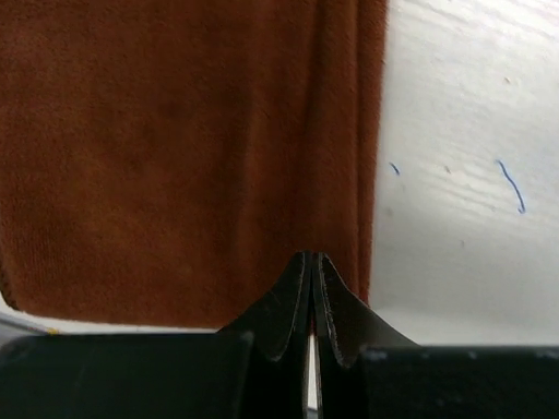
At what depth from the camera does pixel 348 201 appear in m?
0.158

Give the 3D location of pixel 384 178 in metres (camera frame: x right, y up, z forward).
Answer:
(0.041, 0.012, 0.164)

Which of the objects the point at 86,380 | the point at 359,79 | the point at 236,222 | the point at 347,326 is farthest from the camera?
the point at 236,222

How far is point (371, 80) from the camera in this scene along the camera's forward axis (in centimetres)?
14.7

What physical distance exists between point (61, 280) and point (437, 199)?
158 mm

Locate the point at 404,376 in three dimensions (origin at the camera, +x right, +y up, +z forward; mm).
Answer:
(9, -12, 31)

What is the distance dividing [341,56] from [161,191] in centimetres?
8.6

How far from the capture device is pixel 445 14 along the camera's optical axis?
0.458 feet

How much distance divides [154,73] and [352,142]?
0.248ft

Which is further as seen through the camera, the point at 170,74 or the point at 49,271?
the point at 49,271

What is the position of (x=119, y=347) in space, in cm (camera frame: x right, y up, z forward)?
(-1.2, -1.1, 3.4)

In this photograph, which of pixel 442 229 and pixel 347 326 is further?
pixel 442 229

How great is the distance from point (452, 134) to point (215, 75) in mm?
89

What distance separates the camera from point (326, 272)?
0.121 m

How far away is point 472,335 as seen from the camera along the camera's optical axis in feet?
0.597

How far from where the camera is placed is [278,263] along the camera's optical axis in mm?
169

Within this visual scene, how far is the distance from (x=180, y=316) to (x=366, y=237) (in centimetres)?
8.5

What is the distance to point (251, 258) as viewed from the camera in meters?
0.171

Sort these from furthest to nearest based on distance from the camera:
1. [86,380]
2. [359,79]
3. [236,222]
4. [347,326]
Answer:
[236,222] > [359,79] > [347,326] > [86,380]

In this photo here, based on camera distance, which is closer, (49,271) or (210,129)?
(210,129)

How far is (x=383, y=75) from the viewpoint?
15.0 centimetres

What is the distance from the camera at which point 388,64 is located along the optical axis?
0.487 ft

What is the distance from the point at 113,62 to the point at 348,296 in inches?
4.78
